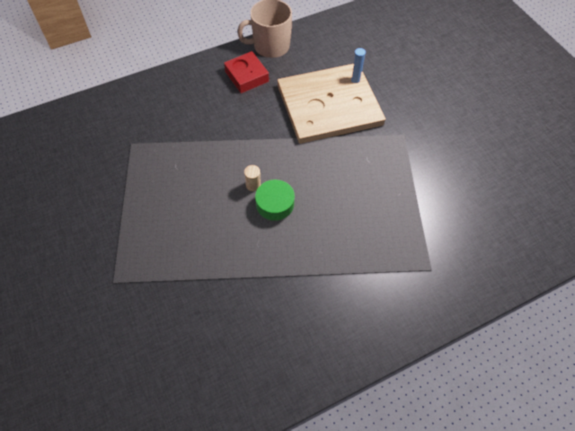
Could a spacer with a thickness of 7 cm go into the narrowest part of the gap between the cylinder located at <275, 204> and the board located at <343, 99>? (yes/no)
yes
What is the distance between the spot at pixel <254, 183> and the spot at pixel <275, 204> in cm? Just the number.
5
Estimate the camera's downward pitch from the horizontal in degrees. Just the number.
60
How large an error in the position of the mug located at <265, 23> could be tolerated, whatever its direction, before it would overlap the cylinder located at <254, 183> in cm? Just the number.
28
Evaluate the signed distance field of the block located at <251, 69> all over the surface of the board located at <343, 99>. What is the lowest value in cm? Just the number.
2
